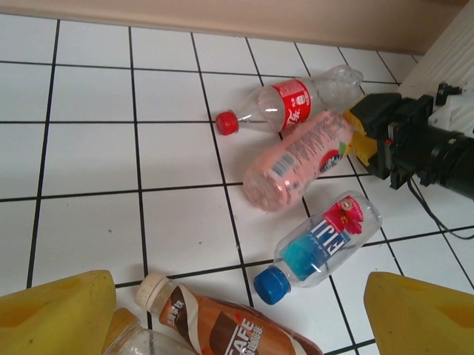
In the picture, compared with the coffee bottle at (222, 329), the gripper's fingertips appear higher.
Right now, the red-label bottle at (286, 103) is 32.7 centimeters from the gripper tips.
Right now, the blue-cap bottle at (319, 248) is 20.9 centimeters from the gripper tips.
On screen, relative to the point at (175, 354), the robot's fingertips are higher.
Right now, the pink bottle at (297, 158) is 24.9 centimeters from the gripper tips.
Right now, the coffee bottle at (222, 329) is 16.3 centimeters from the gripper tips.
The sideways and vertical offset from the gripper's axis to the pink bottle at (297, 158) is 6.6 centimeters to the right and 5.2 centimeters down.
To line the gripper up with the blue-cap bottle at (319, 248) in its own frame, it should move 7.9 centimeters to the right and 11.4 centimeters down.
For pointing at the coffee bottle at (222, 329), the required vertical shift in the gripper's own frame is down.
